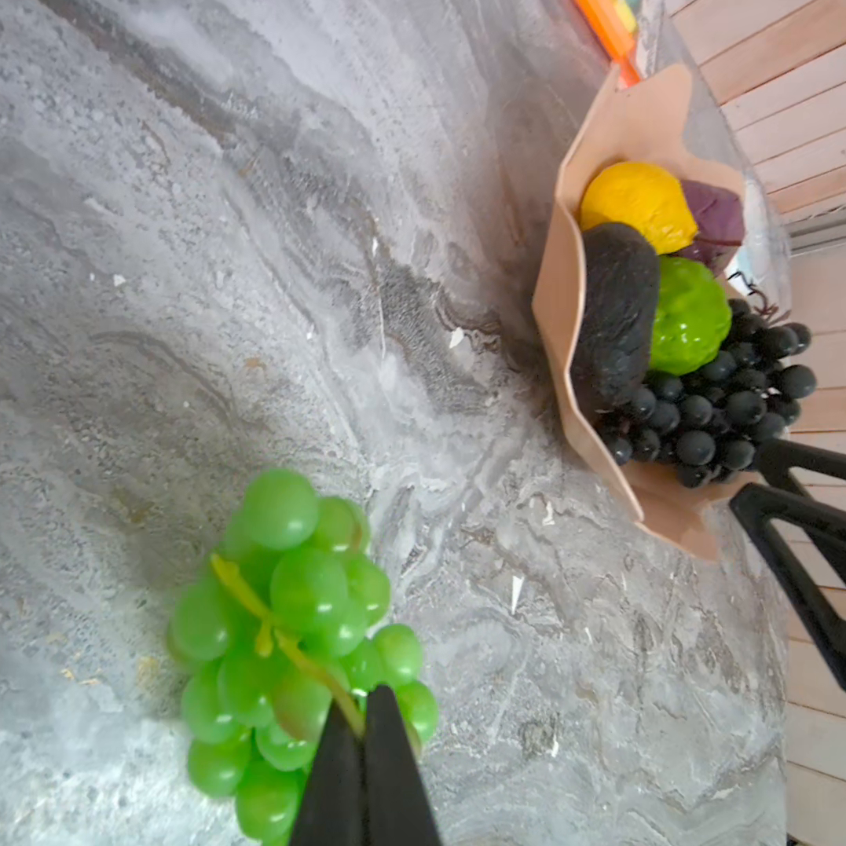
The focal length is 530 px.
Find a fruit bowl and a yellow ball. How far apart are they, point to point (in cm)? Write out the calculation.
Fruit bowl: at (635, 119), depth ≈ 30.2 cm
Yellow ball: at (635, 195), depth ≈ 28.4 cm
Gap across the image ≈ 4.8 cm
Depth gap = 30.2 - 28.4 = 1.8 cm
Total distance = √(gap across the image² + depth gap²) = √(4.8² + 1.8²) = 5.1 cm
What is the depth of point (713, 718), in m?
0.452
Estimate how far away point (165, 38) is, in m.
0.179
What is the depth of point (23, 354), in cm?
14.9
